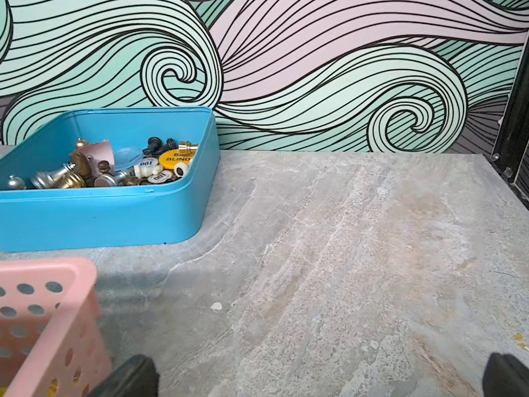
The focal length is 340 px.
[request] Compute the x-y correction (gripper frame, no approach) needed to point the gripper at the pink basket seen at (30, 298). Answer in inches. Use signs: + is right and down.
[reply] (-6.4, 2.1)
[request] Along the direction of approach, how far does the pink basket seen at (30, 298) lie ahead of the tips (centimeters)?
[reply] 7.8
